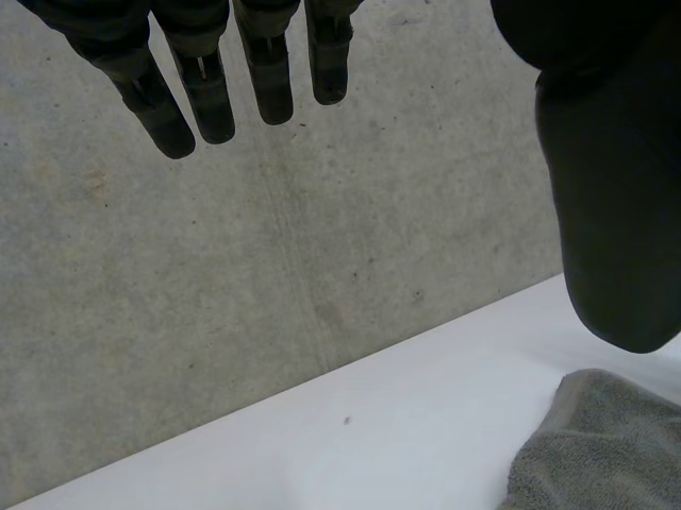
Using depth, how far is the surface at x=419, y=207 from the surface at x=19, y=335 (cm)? 66
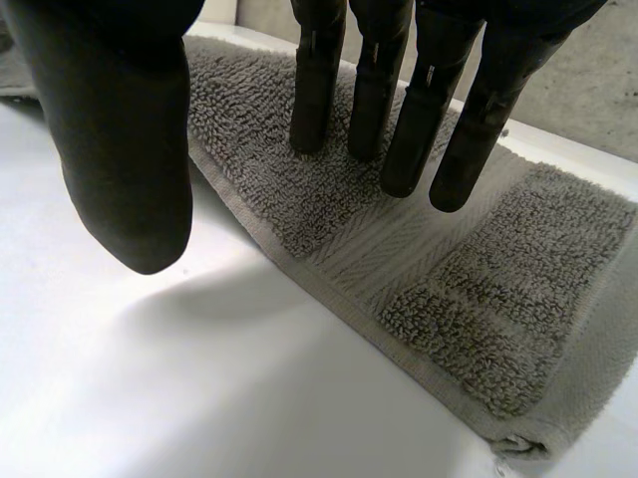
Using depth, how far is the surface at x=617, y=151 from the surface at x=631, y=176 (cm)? 7
